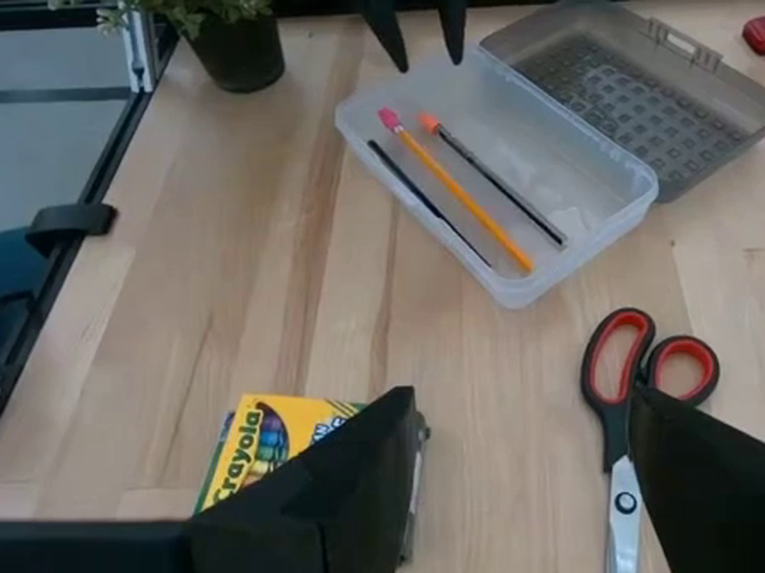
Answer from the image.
Prompt: Are the gripper and the orange pencil located at <390, 119> aligned to within 50 millimetres? (Y/N)
Response: N

Prompt: How much approach distance remains between the fingertips and the orange pencil located at <390, 119>? Reply in plain English.
Response: About 368 millimetres, forward only.

Prompt: How far does the red-handled scissors located at <642, 371> sit from the gripper fingertips? Reply in plain English.
Response: I'd put it at 230 millimetres.

